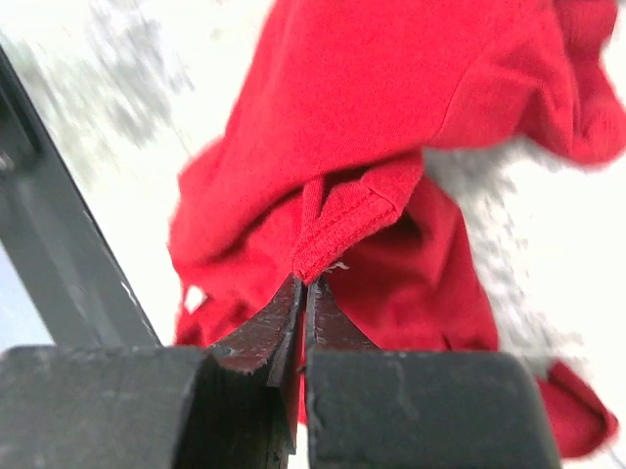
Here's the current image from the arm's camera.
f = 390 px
**Where along the depth axis is the surface at <173, 56>, counting from the camera? Answer in inches. Roughly is fine. Digits only.**
12

**i need the depth for the surface at <233, 64>
Answer in inches. Roughly is fine. Digits only.**
11

**Need depth of the surface at <609, 211> from the camera. Answer in inches. Roughly is fine. Digits only.**
8

**What's farther from the viewpoint: the surface at <544, 111> or the surface at <166, 312>?**
surface at <166, 312>

**Is the surface at <164, 332> more than 6 inches from where the picture was taken? (yes/no)**
yes

**Camera-to-surface at <577, 180> range? Answer in inches. Roughly is fine. Digits only.**
8

